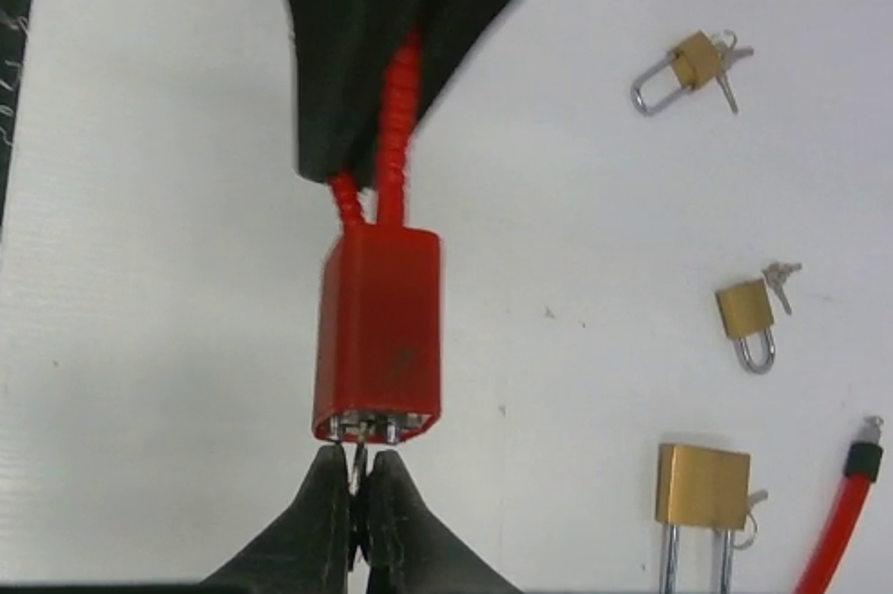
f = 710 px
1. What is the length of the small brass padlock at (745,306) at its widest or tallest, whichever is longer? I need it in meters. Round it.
approx. 0.06 meters
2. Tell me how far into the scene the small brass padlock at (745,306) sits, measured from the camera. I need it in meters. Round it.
approx. 0.43 meters
